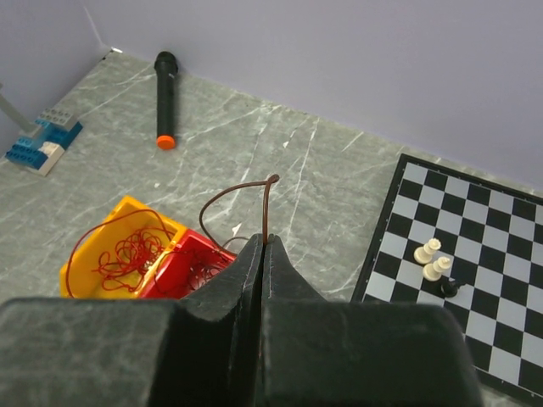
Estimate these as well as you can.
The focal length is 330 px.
[request] Depth estimate for the red plastic bin, please.
[reply] 0.521 metres
[request] Compute the depth of the spot at pixel <386, 122> in camera coordinates.
[reply] 0.612 metres
[request] How far does the spot at pixel <103, 148> lie from the point of view of this shot?
[reply] 0.659 metres
